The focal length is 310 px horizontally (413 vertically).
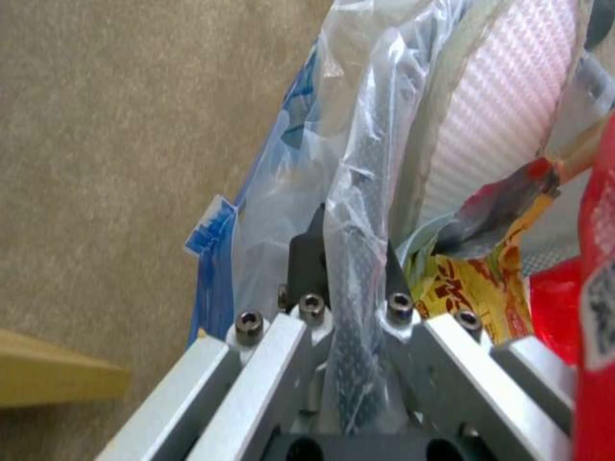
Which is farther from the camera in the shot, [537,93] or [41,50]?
[41,50]

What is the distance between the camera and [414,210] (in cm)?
14.8

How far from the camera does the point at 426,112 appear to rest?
13.7 centimetres

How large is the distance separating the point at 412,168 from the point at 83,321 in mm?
442

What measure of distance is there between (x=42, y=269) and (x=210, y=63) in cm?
35.0

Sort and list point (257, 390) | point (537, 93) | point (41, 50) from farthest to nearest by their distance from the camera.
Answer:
point (41, 50)
point (537, 93)
point (257, 390)

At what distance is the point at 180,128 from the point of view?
1.675 feet

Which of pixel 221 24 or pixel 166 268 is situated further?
pixel 221 24

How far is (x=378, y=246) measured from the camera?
10.5cm

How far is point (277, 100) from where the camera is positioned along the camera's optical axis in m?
0.556

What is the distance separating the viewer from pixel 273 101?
55.5 centimetres

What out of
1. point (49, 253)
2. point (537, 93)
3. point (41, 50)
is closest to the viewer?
point (537, 93)

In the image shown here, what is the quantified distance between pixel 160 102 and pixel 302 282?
50.5 centimetres

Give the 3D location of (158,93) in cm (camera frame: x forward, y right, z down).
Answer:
(52.1, -24.7, -17.4)

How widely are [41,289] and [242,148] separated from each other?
12.24 inches

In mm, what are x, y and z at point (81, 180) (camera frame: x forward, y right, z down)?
(456, -331, -57)

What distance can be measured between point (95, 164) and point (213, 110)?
0.189 metres

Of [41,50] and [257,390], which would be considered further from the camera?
[41,50]

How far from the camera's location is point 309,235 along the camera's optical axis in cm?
12.0

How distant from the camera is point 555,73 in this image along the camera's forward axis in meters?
0.143

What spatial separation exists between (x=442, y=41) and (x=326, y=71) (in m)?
0.053

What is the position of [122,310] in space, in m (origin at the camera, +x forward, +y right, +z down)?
(0.419, -0.248, 0.079)

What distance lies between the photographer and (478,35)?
0.127m
